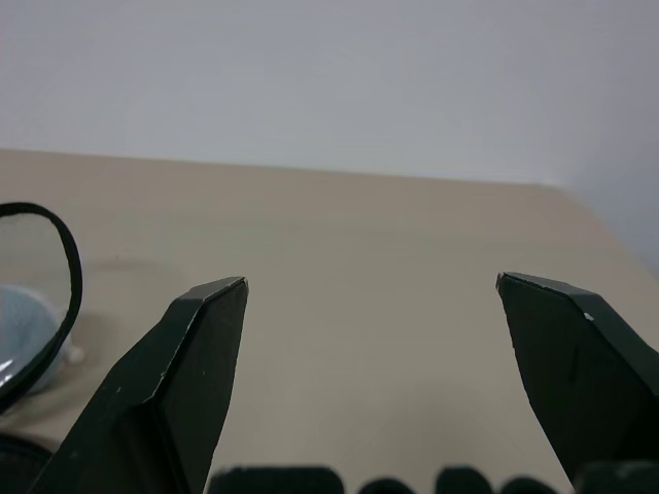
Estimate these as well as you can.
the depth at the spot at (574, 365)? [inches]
Roughly 2.8 inches.
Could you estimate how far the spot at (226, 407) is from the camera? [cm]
Roughly 8.4 centimetres.
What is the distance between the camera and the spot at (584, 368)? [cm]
Roughly 6.9 centimetres.
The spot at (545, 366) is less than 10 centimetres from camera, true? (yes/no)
Yes.
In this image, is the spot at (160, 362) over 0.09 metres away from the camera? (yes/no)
No.
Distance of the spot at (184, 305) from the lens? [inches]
Roughly 2.9 inches.
